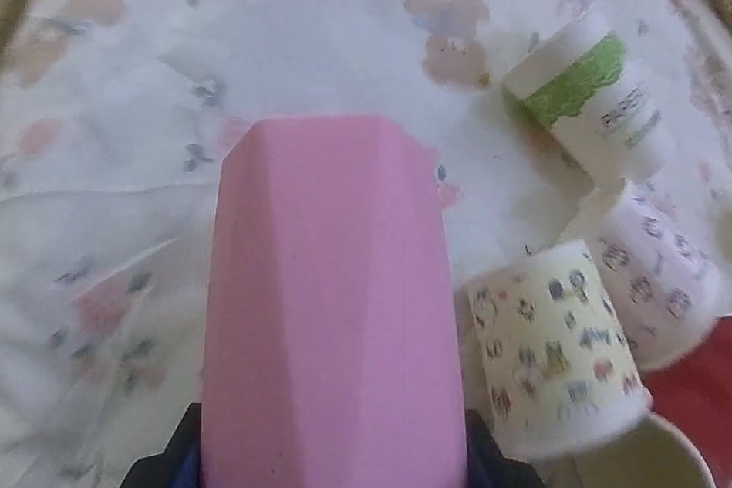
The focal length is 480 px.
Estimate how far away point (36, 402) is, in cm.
15.5
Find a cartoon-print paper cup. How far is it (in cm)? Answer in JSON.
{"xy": [554, 357], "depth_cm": 15.2}
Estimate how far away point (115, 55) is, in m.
0.17
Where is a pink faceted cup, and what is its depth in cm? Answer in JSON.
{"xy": [334, 357], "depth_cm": 8.6}
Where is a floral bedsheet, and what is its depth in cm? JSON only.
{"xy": [145, 56], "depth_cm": 17.6}
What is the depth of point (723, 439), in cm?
14.4
